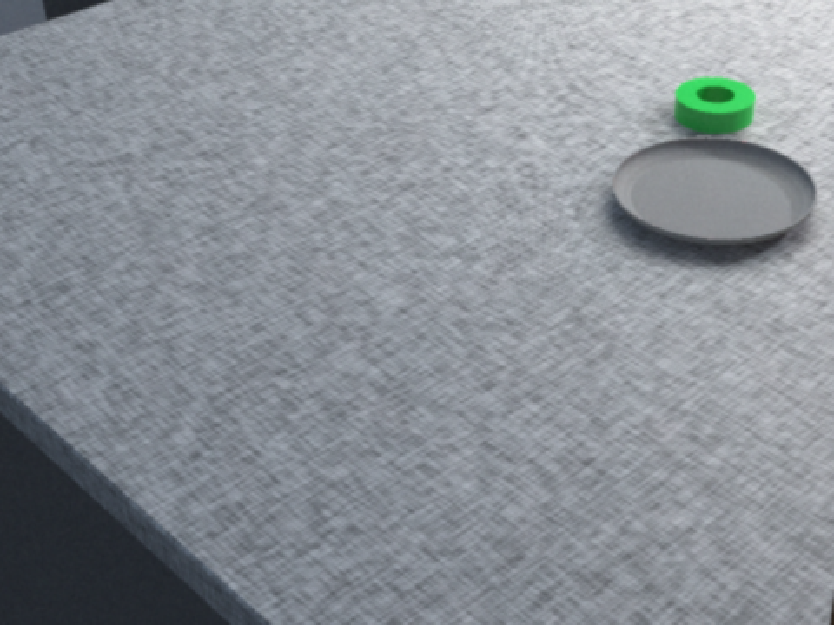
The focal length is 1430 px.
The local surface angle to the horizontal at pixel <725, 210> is 0°.
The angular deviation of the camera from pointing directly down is 55°.
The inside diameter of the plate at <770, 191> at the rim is 147 millimeters.
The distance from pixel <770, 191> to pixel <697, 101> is 127 millimeters.
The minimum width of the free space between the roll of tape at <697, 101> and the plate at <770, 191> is 34 millimeters.
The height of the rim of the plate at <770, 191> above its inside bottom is 12 millimeters.
